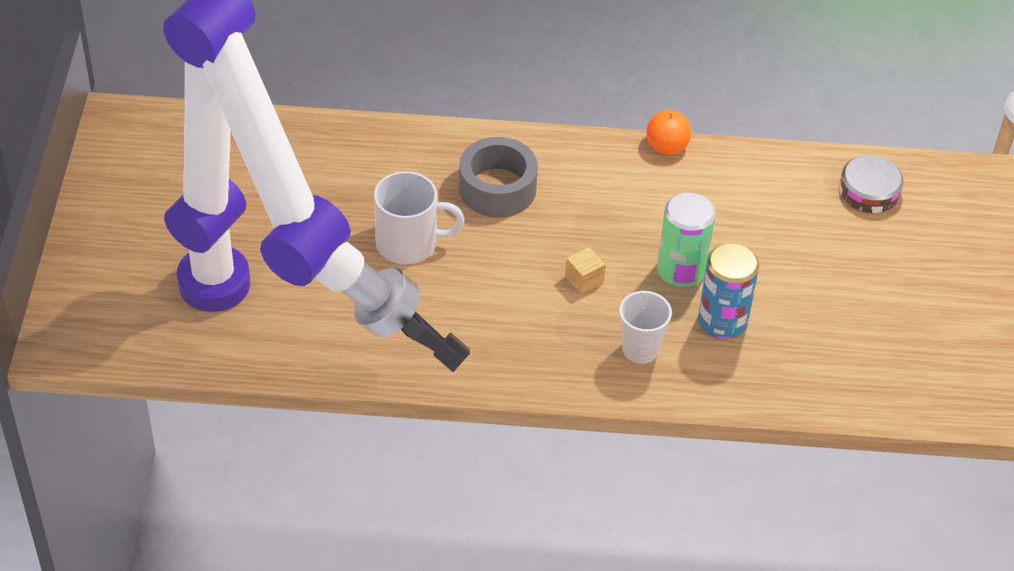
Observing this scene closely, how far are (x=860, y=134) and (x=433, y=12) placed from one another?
953 millimetres

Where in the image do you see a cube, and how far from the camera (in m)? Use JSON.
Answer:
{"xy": [585, 270], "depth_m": 2.618}

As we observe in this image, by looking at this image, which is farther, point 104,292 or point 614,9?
point 614,9

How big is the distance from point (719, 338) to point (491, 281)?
31.2cm

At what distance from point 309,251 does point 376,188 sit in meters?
0.412

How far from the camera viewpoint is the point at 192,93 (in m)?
2.306

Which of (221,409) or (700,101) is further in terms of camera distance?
(700,101)

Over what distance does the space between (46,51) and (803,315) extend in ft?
5.707

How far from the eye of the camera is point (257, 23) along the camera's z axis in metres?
4.279

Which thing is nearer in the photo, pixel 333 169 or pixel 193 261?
pixel 193 261

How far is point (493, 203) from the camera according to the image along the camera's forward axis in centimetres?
270.3

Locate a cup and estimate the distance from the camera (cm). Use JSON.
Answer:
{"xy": [643, 325], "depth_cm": 258.1}

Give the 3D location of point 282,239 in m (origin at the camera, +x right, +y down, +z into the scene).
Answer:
(-0.250, -0.051, 2.221)

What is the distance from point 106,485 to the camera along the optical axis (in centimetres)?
316.4

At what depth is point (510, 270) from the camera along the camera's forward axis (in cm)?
266.3

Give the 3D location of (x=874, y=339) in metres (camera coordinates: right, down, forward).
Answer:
(0.481, 0.071, 2.606)

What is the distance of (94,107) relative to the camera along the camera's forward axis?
283.6 centimetres

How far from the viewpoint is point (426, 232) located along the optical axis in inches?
103.64

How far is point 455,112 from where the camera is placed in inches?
162.35
